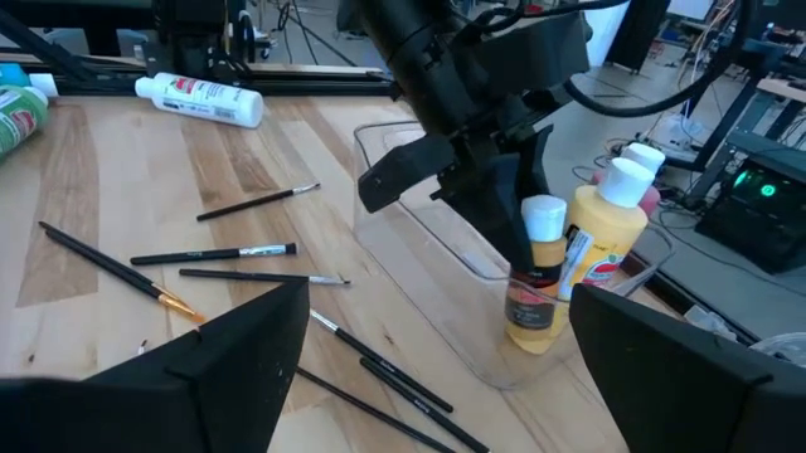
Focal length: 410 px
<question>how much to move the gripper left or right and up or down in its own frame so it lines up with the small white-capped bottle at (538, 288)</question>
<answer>7.9 cm right, 7.6 cm down</answer>
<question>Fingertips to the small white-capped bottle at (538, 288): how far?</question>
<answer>approximately 18.0 cm</answer>
